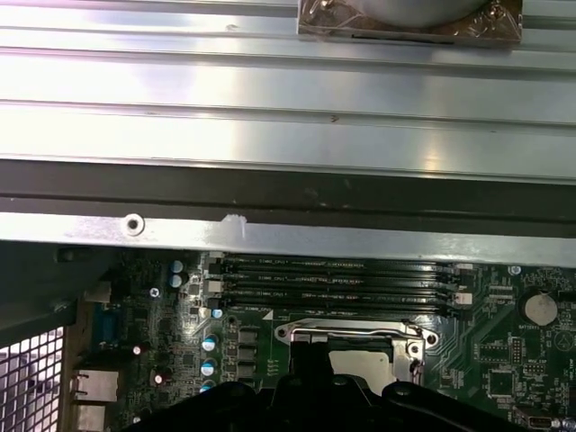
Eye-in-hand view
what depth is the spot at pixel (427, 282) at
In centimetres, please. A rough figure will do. 22 centimetres
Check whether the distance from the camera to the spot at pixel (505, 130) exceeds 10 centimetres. yes
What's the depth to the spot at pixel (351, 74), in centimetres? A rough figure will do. 26 centimetres
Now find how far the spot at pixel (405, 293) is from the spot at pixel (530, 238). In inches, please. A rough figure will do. 6 inches
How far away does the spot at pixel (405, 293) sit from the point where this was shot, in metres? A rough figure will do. 0.22 metres
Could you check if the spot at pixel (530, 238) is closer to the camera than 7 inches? yes
